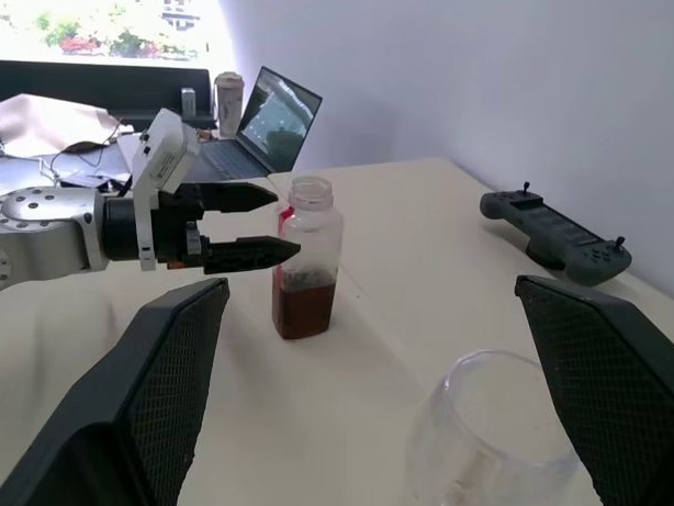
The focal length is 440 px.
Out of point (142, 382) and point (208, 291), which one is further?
point (208, 291)

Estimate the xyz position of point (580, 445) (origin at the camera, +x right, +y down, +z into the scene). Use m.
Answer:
(0.044, 0.035, 0.079)

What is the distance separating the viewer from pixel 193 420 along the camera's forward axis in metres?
0.08

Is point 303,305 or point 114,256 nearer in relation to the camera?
point 114,256

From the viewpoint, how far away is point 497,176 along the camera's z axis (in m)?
0.79

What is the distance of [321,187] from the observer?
13.98 inches

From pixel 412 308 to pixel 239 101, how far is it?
891mm

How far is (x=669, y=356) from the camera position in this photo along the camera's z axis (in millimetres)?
65

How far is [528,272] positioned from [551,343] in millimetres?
537

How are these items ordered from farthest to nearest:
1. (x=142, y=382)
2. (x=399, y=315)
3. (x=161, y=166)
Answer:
(x=399, y=315) > (x=161, y=166) > (x=142, y=382)

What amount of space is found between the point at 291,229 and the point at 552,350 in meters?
0.28

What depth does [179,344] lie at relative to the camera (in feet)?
0.24

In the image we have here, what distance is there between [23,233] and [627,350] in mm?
317

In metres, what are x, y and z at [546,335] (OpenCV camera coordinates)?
(0.044, 0.017, 0.092)

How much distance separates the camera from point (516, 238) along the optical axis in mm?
654

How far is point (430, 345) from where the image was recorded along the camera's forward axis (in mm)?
443

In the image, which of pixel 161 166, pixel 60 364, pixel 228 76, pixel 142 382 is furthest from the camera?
pixel 228 76

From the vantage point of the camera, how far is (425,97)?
0.91 metres

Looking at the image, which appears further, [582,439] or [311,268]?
[311,268]

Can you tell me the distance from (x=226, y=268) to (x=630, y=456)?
0.29 m

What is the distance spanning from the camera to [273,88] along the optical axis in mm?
1074

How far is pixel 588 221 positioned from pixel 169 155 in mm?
619

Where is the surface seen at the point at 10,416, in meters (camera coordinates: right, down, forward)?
(-0.248, 0.125, 0.323)
